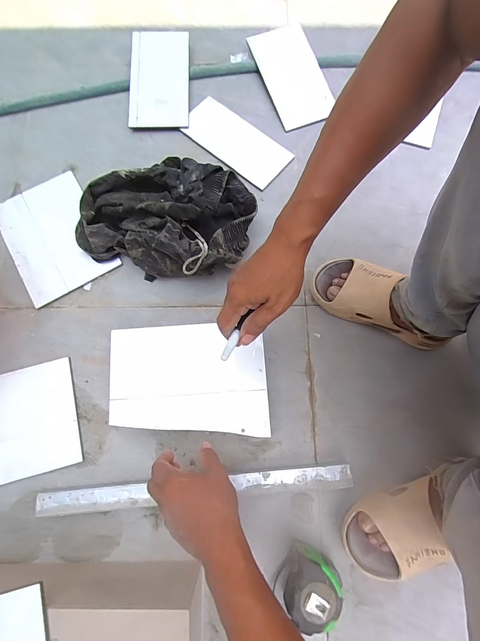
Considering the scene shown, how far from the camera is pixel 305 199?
28.0cm

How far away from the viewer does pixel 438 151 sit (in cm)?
62.4

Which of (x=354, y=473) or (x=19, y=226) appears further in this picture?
(x=19, y=226)

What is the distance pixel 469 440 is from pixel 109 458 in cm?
60.1

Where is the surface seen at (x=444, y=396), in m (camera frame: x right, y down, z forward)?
(0.356, 0.132, 0.499)

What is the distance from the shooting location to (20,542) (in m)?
0.454

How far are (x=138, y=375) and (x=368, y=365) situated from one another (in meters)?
0.401

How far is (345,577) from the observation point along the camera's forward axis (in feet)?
1.454

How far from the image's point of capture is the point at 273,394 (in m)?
0.508

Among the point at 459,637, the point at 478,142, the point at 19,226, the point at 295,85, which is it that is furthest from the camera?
the point at 295,85

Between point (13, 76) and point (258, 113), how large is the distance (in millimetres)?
596

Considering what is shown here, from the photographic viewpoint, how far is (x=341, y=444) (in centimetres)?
48.8

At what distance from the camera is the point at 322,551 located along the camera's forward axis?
0.452 m

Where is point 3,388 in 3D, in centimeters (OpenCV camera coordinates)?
(-41.3, 11.8, 50.1)

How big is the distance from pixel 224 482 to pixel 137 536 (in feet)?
0.871

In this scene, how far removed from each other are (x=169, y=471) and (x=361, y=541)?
0.318m

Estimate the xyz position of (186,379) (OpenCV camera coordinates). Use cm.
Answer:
(-8.6, 9.5, 46.2)

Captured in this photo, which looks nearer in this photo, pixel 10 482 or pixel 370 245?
pixel 10 482

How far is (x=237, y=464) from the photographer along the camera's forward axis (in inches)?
18.97

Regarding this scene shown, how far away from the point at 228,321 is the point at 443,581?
1.745 ft

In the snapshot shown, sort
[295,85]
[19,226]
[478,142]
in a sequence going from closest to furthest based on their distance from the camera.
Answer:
[478,142], [19,226], [295,85]

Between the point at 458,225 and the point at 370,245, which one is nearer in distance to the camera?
the point at 458,225

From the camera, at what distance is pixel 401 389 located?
51.1 centimetres
